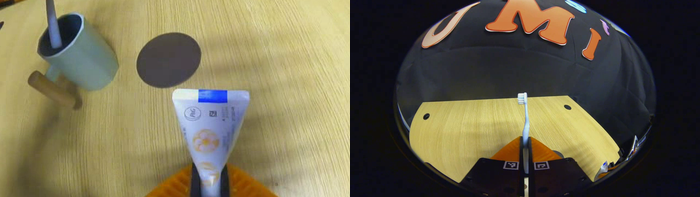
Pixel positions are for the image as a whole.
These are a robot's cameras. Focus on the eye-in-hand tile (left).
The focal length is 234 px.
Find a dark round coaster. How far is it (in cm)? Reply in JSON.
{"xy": [168, 60], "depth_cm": 30.1}
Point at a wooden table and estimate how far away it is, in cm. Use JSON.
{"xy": [321, 56], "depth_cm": 26.7}
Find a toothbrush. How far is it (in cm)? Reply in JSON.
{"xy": [50, 8], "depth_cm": 20.0}
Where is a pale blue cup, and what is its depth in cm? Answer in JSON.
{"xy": [84, 56], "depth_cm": 24.2}
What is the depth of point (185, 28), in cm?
32.7
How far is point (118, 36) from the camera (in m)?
0.34
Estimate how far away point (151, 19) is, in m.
0.35
